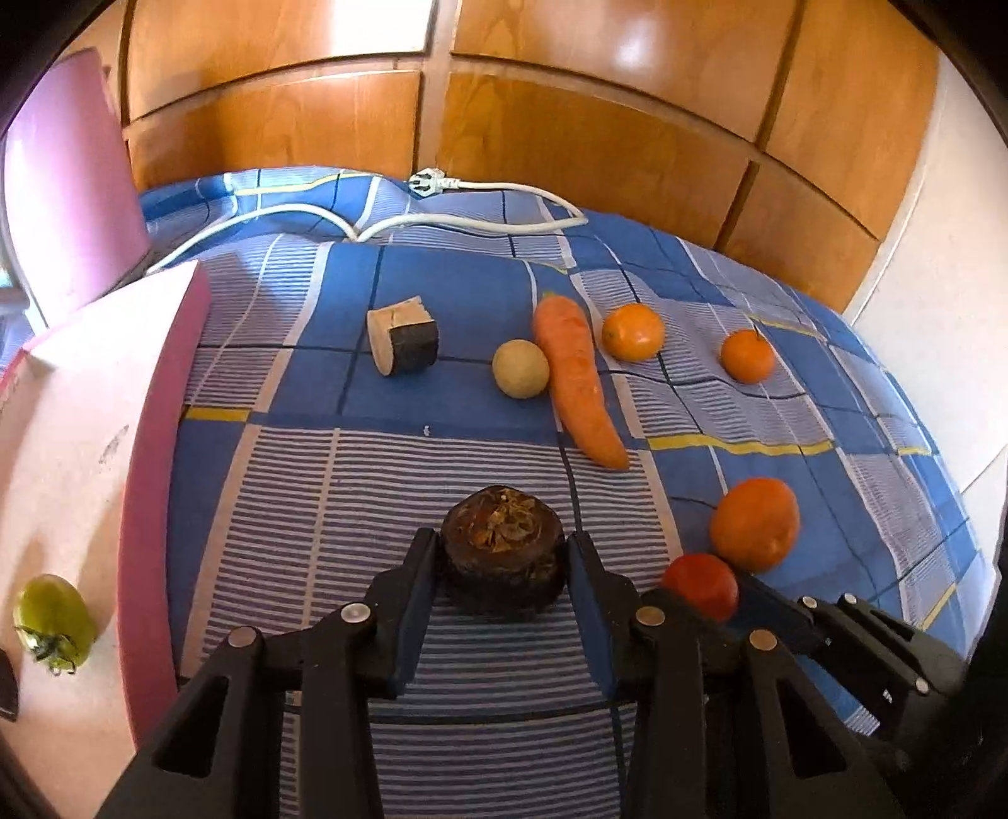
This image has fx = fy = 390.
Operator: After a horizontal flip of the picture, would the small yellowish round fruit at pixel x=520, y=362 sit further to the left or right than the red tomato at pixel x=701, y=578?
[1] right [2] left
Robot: [1]
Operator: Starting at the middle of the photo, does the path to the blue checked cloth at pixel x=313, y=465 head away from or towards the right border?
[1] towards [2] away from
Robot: [2]
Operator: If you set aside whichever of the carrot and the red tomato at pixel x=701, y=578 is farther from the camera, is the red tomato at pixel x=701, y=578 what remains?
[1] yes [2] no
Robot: [1]
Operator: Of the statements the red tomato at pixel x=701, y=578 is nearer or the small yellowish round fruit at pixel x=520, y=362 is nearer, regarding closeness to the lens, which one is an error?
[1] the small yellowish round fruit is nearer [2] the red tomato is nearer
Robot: [1]
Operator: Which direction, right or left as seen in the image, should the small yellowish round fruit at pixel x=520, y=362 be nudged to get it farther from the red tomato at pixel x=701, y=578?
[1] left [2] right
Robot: [1]
